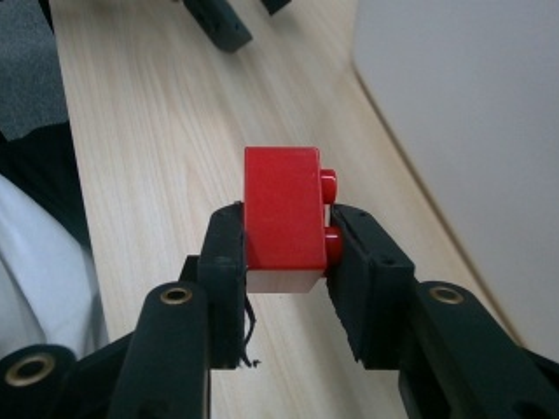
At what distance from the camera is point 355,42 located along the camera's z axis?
24.0 cm

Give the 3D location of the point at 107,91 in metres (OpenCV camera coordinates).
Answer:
(-0.122, -0.084, 0.261)

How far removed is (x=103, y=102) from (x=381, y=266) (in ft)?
0.814

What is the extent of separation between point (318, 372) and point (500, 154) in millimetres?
126

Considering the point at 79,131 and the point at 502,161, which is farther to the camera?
the point at 79,131

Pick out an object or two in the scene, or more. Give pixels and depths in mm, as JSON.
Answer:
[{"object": "red brick", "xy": [283, 217], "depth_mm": 90}]

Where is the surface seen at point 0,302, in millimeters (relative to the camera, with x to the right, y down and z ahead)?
(-172, 58, 220)

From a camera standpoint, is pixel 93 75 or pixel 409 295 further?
pixel 93 75

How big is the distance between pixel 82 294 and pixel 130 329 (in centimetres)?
5.8

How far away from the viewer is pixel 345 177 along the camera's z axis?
0.232 meters

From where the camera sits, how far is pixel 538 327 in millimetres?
168

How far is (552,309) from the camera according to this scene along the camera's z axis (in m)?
0.157

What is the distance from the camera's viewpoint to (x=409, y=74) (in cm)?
19.2

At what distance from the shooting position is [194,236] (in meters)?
0.216

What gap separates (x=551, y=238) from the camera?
0.143 meters

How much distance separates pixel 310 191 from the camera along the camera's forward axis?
9.2 centimetres
